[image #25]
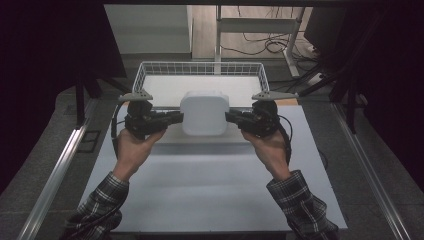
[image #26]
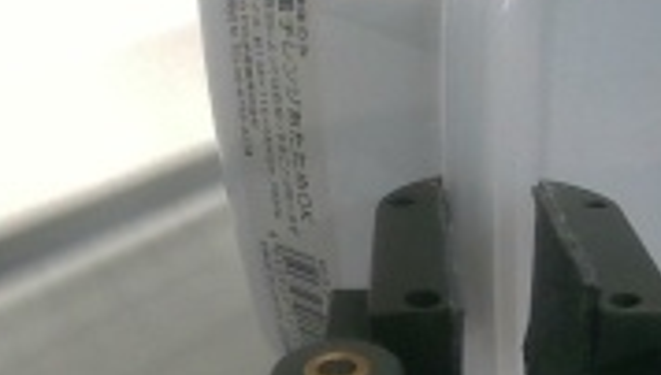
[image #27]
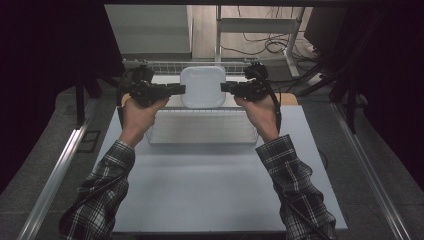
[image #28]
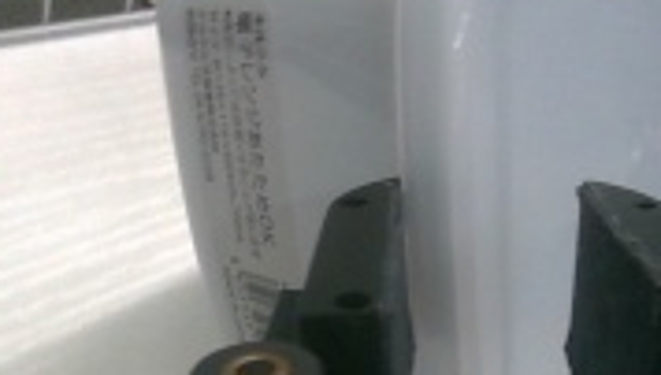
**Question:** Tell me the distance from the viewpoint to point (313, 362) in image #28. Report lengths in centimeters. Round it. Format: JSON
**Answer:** {"estimate_cm": 8}

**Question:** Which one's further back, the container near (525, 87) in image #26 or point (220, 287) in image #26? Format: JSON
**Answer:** {"estimate": "point (220, 287) in image #26"}

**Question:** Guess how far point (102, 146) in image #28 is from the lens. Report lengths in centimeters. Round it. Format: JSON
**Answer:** {"estimate_cm": 50}

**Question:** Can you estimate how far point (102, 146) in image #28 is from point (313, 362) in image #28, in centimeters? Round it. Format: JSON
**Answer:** {"estimate_cm": 45}

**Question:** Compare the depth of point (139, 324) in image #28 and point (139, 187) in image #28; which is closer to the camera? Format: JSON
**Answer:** {"estimate": "point (139, 324) in image #28"}

